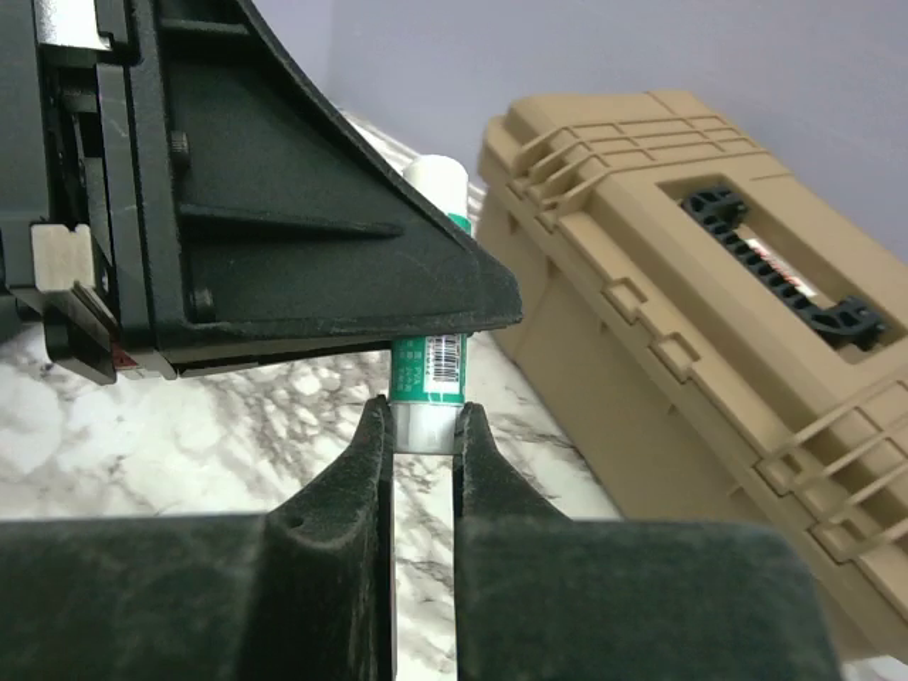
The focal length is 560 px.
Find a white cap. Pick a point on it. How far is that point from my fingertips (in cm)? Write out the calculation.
Where the fingertips would meet: at (436, 417), depth ≈ 14.9 cm
White cap: at (440, 178), depth ≈ 14.2 cm
Forward = object depth - fingertip depth = 14.2 - 14.9 = -0.7 cm
Right of the fingertips ≈ 0.1 cm
Down from the fingertips ≈ -6.2 cm
Total distance = sqrt(forward^2 + right^2 + down^2) = sqrt((-0.7)^2 + 0.1^2 + (-6.2)^2) = 6.2 cm
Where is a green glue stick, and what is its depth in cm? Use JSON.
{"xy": [427, 365], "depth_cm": 13.5}
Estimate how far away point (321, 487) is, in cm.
9.1
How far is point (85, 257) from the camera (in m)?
0.078
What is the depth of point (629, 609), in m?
0.031
